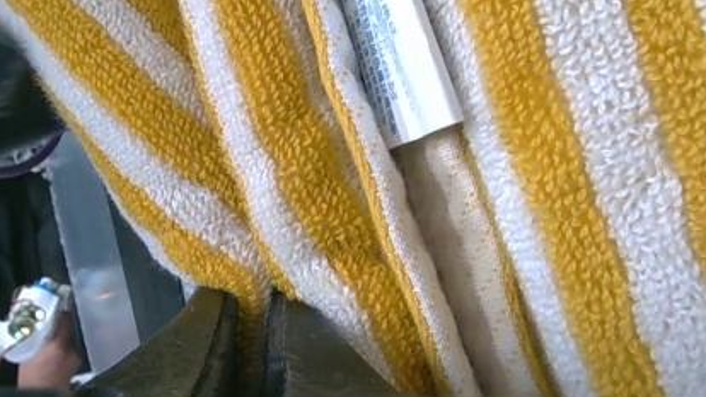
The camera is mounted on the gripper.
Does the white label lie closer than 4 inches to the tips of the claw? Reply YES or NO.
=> YES
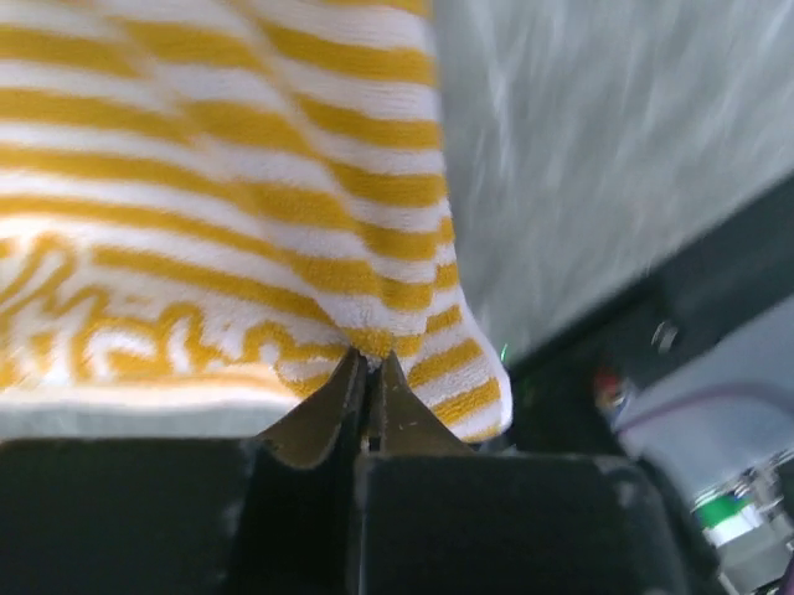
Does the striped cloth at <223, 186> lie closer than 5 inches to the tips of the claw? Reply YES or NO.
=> YES
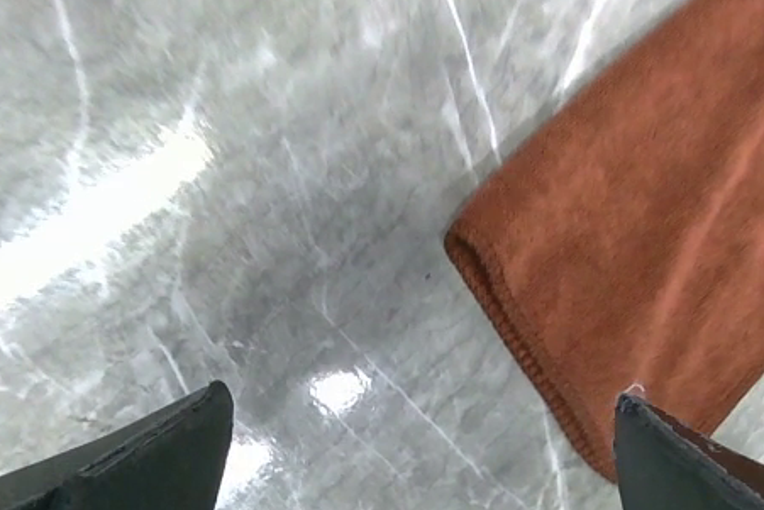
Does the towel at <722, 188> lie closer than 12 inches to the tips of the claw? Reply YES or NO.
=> YES
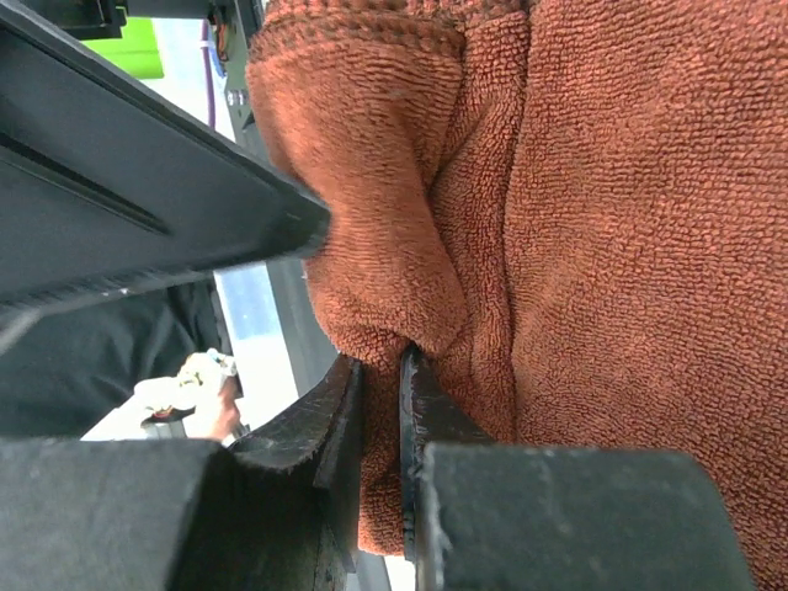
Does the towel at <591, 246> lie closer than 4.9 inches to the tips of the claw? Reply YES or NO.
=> YES
